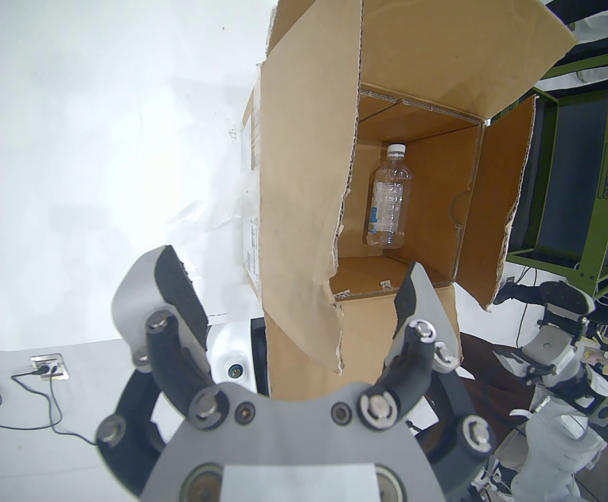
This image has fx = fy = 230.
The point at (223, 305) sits 398mm from the camera.
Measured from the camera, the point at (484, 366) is 834mm away.
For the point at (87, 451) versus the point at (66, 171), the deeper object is the point at (87, 451).
